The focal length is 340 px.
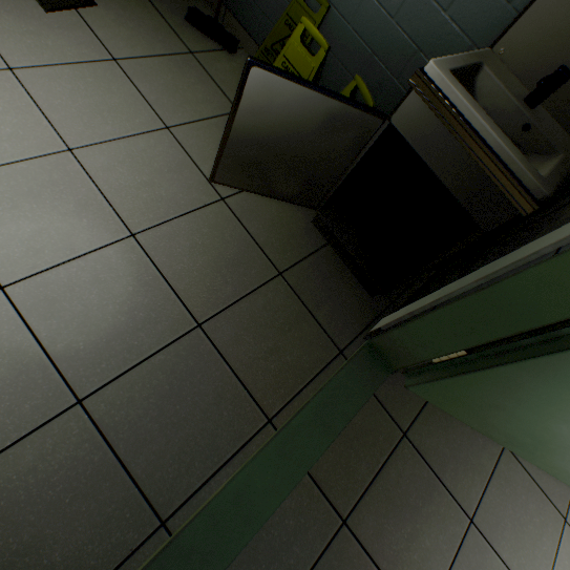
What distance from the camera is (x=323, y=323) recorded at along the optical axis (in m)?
1.71

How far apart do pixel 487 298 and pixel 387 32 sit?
4.79 feet

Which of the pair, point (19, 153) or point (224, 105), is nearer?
point (19, 153)

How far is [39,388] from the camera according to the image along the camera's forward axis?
1.14 m

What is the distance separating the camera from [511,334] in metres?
1.19

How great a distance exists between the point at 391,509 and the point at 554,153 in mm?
1605

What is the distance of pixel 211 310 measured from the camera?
150 centimetres

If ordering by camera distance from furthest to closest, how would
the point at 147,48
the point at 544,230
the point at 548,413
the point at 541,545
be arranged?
the point at 147,48 > the point at 541,545 > the point at 548,413 > the point at 544,230

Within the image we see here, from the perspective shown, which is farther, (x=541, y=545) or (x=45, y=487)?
(x=541, y=545)

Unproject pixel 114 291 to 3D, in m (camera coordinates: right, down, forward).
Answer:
(-0.69, 0.03, 1.37)

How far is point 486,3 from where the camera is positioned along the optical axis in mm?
1421

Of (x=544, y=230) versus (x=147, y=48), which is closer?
(x=544, y=230)

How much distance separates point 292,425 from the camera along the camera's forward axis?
55.2 inches

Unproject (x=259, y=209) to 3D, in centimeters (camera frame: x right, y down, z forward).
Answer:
(-14, -41, 185)

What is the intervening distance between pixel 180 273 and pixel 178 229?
23cm

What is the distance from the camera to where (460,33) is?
5.01ft

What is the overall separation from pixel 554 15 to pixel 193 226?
169 cm

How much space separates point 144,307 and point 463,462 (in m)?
1.73

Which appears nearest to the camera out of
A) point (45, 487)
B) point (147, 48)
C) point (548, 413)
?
point (45, 487)

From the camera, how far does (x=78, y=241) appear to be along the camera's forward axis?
139cm

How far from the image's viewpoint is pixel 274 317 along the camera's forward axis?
5.29 feet

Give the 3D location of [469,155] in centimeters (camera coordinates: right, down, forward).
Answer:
(65, -46, 119)

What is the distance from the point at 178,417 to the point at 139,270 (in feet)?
2.07
